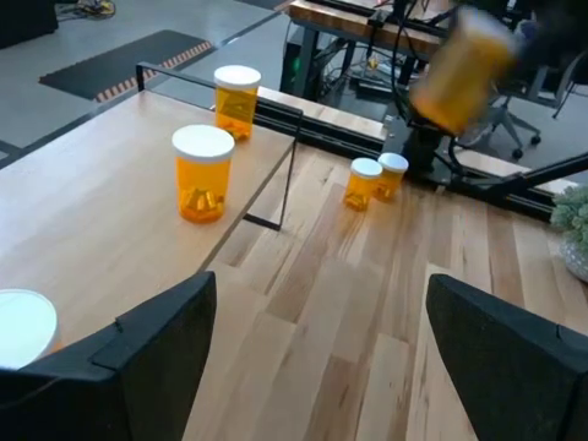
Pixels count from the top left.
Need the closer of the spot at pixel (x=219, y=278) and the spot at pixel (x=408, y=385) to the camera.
the spot at pixel (x=408, y=385)
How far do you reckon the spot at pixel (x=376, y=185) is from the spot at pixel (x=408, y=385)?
30.6 centimetres
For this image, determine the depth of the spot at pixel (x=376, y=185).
60.9 centimetres
